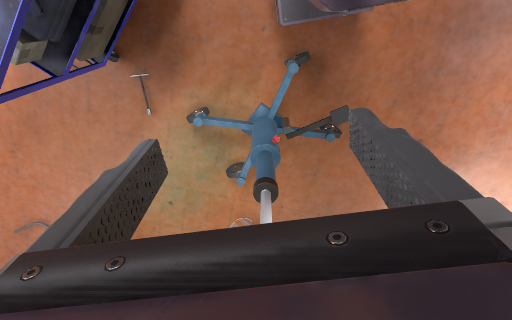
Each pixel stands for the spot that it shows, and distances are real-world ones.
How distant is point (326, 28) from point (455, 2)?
611mm

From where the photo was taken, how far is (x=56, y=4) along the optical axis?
1.02m

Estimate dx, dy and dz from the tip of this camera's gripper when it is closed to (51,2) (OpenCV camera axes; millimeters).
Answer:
(-655, -495, 822)

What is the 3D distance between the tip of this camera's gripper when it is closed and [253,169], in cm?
172.0

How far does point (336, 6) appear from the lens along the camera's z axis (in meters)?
0.36

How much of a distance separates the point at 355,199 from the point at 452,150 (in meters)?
0.62

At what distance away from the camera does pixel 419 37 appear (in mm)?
1564

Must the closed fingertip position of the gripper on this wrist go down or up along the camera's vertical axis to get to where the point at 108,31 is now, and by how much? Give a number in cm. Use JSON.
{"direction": "up", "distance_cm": 56.5}

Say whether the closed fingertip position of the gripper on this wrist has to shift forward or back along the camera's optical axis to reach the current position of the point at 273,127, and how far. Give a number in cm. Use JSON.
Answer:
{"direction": "forward", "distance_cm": 126.1}

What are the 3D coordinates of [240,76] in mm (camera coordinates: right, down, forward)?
(-82, -443, 1665)

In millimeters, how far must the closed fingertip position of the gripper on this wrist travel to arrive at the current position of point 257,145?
1058

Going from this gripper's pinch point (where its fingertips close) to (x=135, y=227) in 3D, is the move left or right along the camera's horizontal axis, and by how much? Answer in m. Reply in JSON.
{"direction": "left", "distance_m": 0.054}

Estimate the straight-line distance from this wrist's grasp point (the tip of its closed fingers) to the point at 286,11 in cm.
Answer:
128.2

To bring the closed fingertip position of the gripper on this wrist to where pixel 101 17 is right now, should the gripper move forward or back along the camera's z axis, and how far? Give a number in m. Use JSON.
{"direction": "forward", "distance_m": 1.075}

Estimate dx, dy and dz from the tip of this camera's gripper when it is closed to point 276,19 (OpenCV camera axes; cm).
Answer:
(10.2, -68.0, 135.6)

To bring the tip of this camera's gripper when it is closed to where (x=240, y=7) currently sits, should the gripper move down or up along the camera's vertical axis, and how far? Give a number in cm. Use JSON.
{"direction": "up", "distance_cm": 72.9}

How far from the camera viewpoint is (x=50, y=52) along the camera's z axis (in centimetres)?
118.6

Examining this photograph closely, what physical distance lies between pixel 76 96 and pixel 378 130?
6.337 feet

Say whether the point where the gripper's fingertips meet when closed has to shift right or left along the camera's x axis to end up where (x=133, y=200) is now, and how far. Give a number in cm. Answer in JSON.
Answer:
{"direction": "left", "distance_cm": 5.6}

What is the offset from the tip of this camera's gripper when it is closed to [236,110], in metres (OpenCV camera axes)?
(-0.107, -0.265, 1.561)
